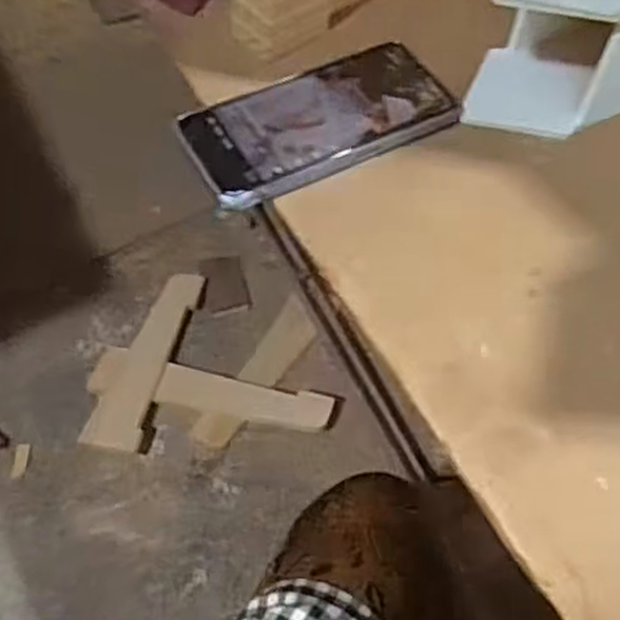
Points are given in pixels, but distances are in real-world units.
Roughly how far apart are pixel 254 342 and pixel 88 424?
11.02 inches

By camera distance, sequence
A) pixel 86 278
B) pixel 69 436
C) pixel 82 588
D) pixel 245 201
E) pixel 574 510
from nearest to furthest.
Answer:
pixel 574 510
pixel 245 201
pixel 82 588
pixel 69 436
pixel 86 278

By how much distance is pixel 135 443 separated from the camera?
1.16 m

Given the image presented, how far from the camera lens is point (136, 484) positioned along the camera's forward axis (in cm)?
114.0

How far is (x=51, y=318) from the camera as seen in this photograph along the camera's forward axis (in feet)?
4.21

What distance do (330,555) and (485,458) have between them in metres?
0.21

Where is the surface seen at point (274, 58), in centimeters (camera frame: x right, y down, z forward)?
(-2.4, -16.8, 53.3)

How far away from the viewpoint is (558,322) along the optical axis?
43.0 centimetres

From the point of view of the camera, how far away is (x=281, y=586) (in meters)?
0.54

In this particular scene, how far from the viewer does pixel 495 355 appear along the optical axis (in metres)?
0.41

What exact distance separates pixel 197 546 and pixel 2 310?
502 millimetres

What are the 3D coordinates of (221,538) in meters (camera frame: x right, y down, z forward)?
(-0.120, 0.312, 1.103)

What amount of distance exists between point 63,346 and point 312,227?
0.89 meters

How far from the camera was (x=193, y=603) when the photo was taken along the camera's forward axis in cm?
105.9

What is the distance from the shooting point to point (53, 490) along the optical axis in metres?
1.14

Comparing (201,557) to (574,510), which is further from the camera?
(201,557)

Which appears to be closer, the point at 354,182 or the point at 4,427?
the point at 354,182

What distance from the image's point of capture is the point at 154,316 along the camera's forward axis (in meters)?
1.26

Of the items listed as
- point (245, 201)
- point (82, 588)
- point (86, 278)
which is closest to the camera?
point (245, 201)

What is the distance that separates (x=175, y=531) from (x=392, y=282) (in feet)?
2.57

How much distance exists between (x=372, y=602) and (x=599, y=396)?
21.6 centimetres

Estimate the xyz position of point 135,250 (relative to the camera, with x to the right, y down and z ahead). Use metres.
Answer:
(-0.291, -0.099, 1.343)

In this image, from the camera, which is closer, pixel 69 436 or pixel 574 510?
pixel 574 510
